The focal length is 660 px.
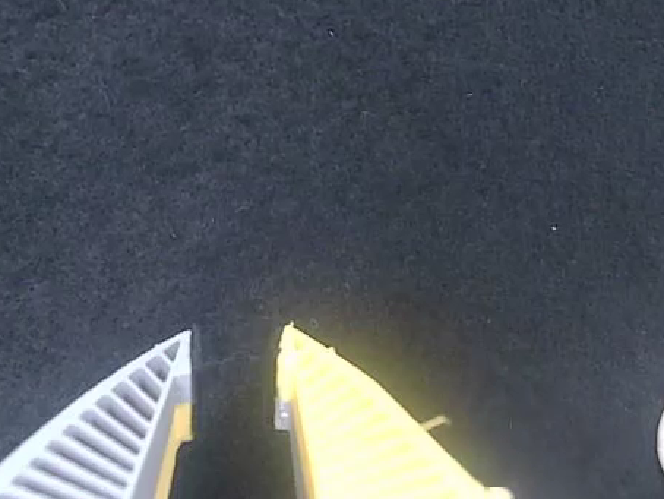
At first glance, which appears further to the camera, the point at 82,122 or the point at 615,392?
the point at 615,392

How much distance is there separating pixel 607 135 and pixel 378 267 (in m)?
0.10

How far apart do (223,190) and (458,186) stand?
7.6cm

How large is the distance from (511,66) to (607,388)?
10.9cm

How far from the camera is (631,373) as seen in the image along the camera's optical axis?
0.23 meters

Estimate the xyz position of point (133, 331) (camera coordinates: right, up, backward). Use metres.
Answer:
(-0.050, -0.021, -0.164)

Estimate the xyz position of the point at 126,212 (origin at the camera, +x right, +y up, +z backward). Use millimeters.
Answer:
(-53, 9, -168)

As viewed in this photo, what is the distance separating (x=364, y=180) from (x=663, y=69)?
0.13 metres

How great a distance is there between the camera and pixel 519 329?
0.700ft

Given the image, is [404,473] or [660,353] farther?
[660,353]

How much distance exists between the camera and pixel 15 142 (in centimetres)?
16.0

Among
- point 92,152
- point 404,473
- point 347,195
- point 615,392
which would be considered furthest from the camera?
point 615,392

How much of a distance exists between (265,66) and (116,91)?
0.04m

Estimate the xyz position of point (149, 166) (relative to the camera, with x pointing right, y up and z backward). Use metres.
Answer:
(-0.048, 0.022, -0.173)

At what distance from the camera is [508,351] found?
0.689 ft

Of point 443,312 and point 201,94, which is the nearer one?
point 201,94

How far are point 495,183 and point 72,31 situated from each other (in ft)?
0.44

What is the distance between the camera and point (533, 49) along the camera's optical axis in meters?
0.23

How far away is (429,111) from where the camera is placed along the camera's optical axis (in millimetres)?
212

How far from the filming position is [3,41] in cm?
16.2

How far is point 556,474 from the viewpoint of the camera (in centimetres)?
21.1

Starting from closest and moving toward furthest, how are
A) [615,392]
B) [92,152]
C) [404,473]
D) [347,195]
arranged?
[404,473] → [92,152] → [347,195] → [615,392]

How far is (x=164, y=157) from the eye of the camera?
0.17 metres
